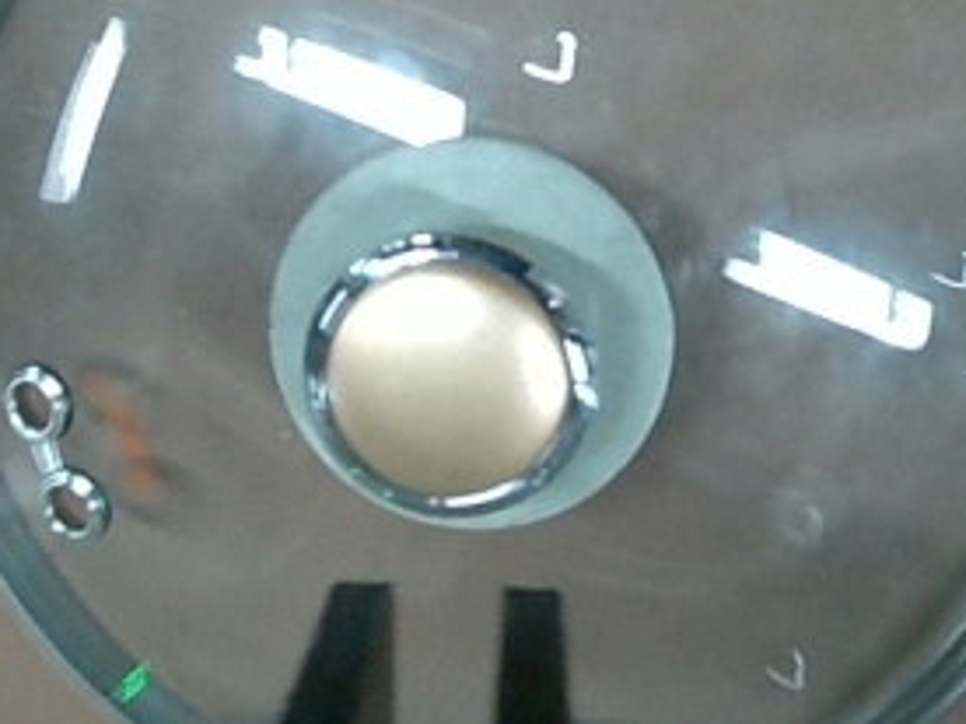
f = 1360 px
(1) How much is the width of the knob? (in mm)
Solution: 37 mm
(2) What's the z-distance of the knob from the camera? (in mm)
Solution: 210 mm
